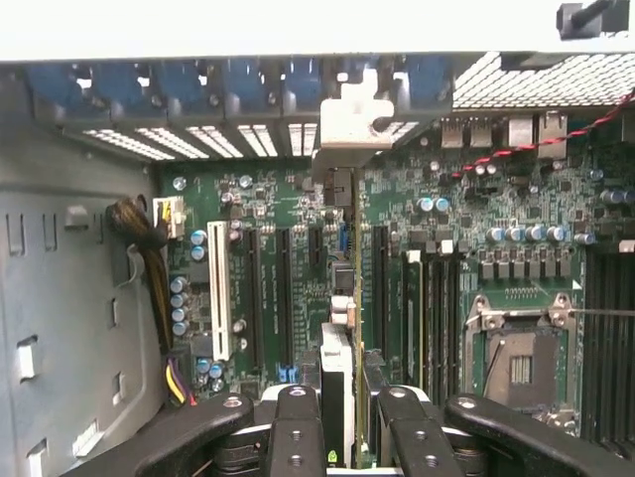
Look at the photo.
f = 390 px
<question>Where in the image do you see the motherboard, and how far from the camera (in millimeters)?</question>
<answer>(476,209), 255 millimeters</answer>
